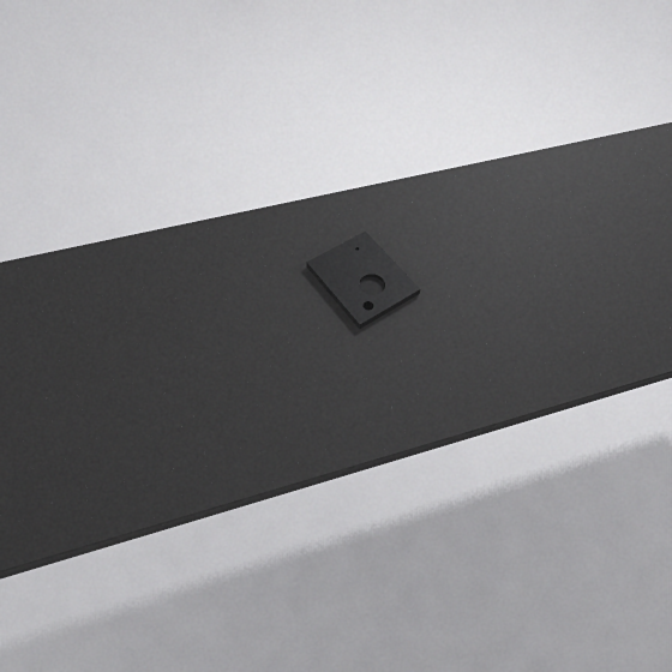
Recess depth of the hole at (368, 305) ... 12 mm
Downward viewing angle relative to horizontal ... 58 degrees
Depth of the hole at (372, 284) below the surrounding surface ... 8 mm
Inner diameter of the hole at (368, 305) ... 18 mm
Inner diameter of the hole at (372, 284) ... 44 mm
